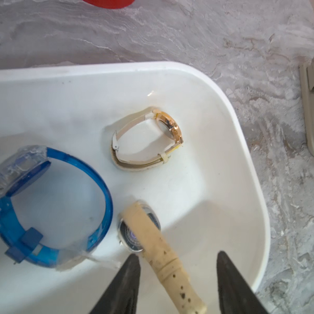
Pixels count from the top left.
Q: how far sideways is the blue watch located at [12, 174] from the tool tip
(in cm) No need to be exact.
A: Left: 10 centimeters
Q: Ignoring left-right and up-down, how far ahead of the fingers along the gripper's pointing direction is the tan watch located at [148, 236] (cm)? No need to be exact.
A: Roughly 3 centimeters
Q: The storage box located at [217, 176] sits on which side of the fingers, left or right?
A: Right
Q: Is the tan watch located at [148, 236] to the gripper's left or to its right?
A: Left
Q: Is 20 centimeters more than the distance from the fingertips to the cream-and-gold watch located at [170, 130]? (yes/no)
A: Yes
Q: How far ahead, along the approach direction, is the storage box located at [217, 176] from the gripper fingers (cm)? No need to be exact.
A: Roughly 8 centimeters
